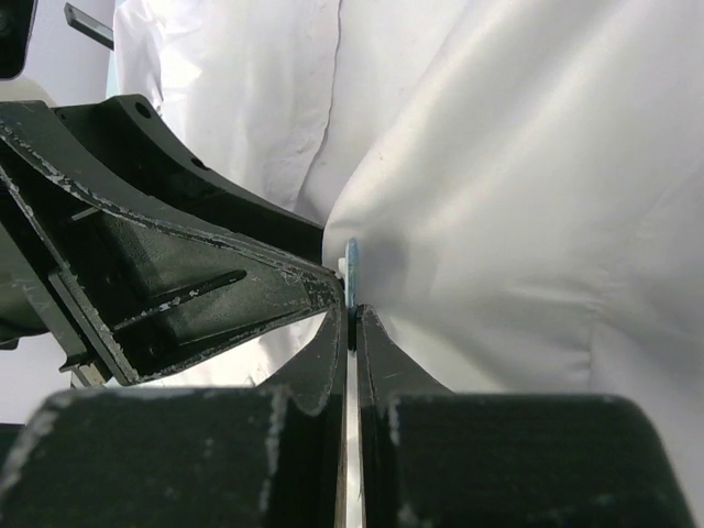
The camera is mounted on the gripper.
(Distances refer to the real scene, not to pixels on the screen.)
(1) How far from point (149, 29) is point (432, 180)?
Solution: 42.5 cm
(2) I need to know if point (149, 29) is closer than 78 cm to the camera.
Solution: yes
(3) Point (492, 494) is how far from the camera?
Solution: 3.0 cm
